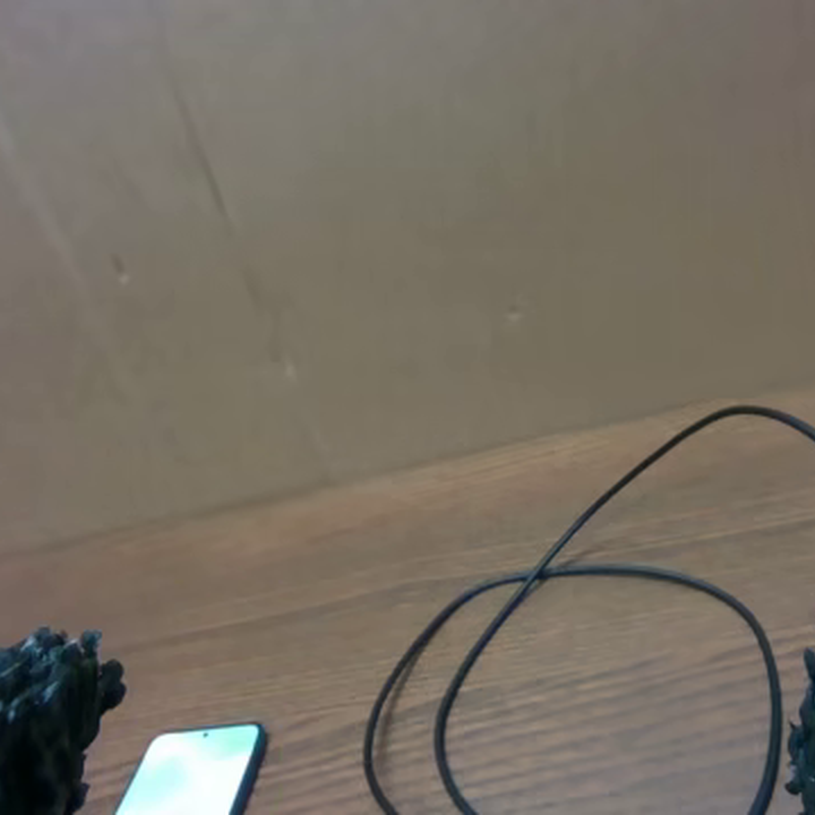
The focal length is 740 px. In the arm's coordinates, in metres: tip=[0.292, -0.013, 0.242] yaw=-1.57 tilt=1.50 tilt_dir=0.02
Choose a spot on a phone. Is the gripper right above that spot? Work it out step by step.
Phone: at (195, 773)
Where the gripper would land: below the image
Gap right in the image ≈ -0.220 m
Gap up in the image ≈ 0.191 m
Image right, in the arm's axes = (cos(yaw), sin(yaw)) = (cos(-1.57), sin(-1.57)) = (0.001, -1.000)
Image up, in the arm's axes = (-sin(yaw), cos(yaw)) = (1.000, 0.001)
Move = gap right × image right + gap up × image up = -0.220 × (0.001, -1.000) + 0.191 × (1.000, 0.001) = (0.191, 0.220) m
Goal = tip + move = (0.292, -0.013) + (0.191, 0.220) = (0.483, 0.207) m
Distance to move = √(0.191² + 0.220²) = 0.291 m
Lined up (within 0.02 m)? 0.291 ≥ 0.02, so no
